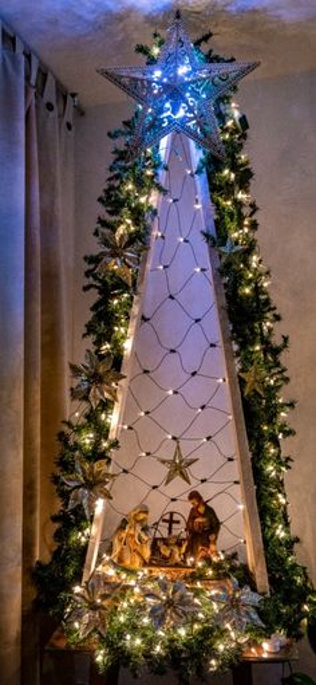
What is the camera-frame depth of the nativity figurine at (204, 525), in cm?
176.2
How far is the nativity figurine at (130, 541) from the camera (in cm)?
173.1
